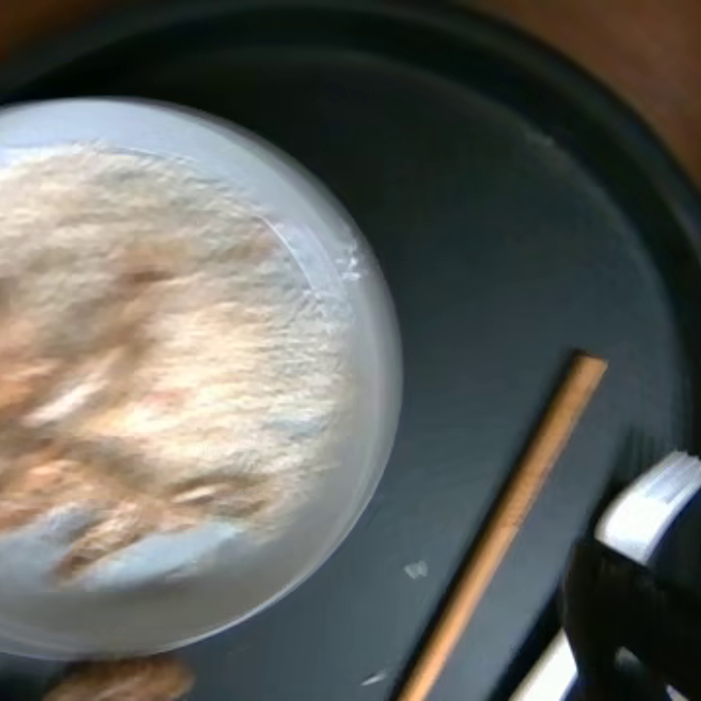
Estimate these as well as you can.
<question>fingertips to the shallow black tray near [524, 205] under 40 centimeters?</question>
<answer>Yes</answer>
